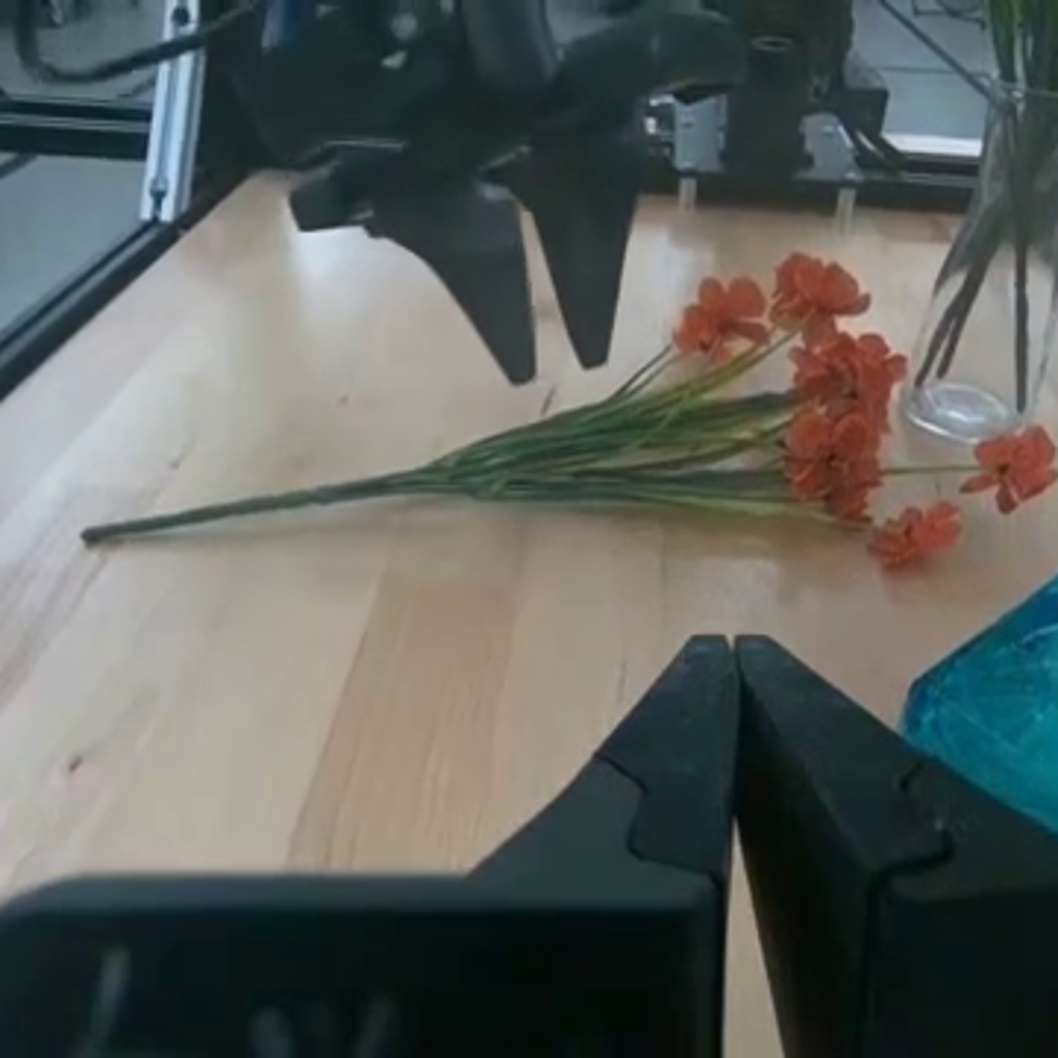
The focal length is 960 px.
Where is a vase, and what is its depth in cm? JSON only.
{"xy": [985, 336], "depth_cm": 40.1}
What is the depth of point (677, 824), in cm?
6.4
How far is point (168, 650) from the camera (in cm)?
29.0
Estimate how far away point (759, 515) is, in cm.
36.3
